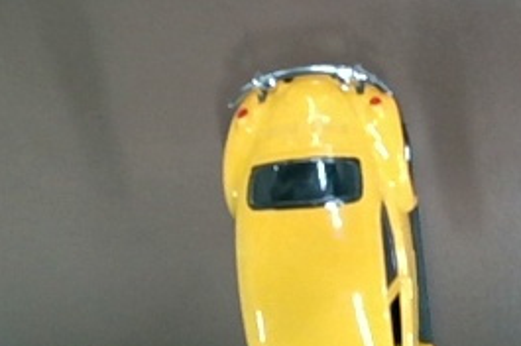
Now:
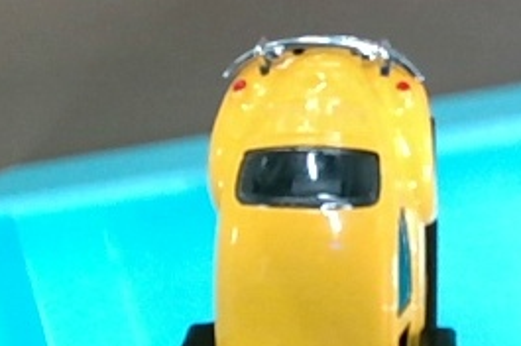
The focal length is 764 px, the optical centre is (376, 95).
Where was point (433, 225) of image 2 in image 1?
moved
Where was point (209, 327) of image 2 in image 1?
on the gripper
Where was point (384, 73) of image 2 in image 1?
moved
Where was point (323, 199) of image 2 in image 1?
moved
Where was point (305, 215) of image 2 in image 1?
moved
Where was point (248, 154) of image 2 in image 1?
moved
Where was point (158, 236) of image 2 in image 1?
out of view
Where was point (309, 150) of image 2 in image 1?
moved
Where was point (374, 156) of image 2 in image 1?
moved
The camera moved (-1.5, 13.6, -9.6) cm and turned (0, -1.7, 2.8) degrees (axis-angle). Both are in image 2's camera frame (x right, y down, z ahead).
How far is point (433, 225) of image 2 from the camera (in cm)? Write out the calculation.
Match in image 1: it moved, so can't triangulate
Estimated depth ≈ 15.4 cm
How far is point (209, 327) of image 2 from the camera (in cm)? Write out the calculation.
Match in image 1: it moves with the camera, so can't triangulate
Estimated depth ≈ 15.6 cm
